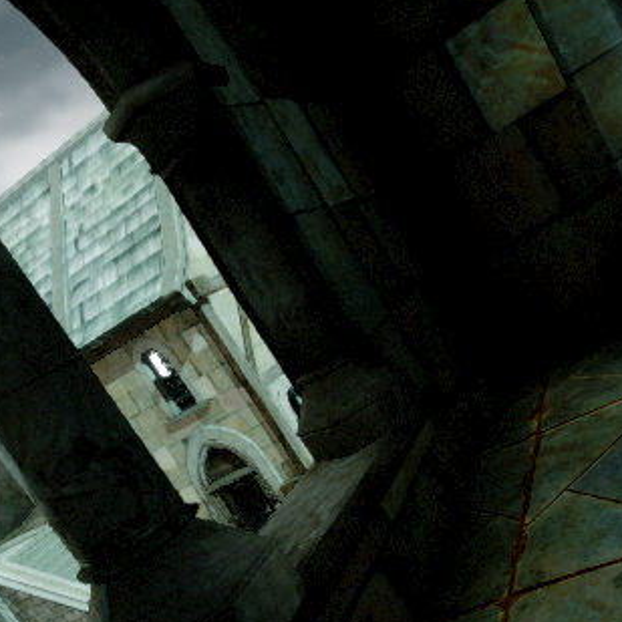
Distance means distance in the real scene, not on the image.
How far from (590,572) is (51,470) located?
1.10 m

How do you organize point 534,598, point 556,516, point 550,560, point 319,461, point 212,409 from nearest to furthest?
point 534,598
point 550,560
point 556,516
point 319,461
point 212,409

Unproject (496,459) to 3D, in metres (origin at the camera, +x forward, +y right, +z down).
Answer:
(2.21, 0.68, 0.54)

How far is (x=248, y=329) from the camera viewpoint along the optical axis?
18037 mm

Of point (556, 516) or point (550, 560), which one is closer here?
point (550, 560)

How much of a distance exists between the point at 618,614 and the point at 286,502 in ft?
3.19

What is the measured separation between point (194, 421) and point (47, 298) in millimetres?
5909

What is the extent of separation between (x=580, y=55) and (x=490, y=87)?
38cm

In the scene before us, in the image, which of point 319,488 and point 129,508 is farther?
point 319,488

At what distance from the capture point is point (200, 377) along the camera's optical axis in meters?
17.6

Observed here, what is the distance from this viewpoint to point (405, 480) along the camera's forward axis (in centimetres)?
182

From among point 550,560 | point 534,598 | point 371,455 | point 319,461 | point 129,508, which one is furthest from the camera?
point 319,461

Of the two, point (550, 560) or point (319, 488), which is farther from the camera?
point (319, 488)

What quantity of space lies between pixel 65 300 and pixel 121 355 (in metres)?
2.58

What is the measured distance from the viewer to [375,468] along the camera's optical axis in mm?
1685

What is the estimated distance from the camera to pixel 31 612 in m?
18.5

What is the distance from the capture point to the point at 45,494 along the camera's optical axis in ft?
3.81

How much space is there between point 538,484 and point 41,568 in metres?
20.2

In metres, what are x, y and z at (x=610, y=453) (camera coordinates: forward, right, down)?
(1.75, 0.89, 0.42)

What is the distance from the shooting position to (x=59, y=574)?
750 inches

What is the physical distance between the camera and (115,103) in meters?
1.96

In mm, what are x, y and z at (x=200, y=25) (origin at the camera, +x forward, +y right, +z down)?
(2132, -307, -867)

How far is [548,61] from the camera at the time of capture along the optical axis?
8.19ft
